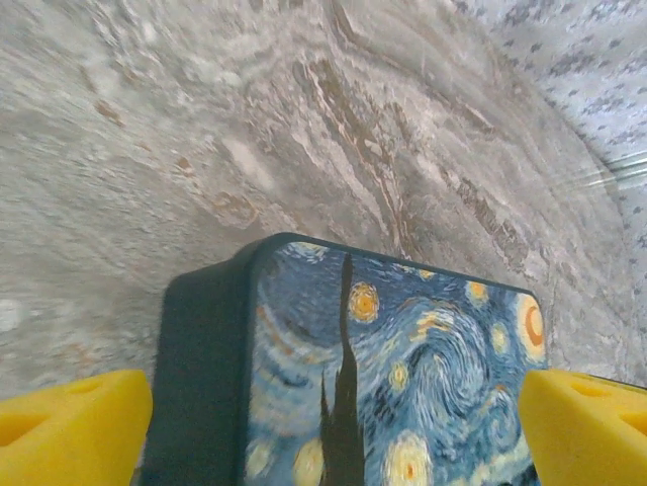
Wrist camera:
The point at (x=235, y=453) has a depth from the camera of 9.2 cm.
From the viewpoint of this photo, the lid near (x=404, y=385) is 13.0 cm away.
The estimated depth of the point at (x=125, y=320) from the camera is 14.9 cm.
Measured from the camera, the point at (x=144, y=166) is 16.4 cm away.
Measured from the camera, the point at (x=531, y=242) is 41.0 cm away.
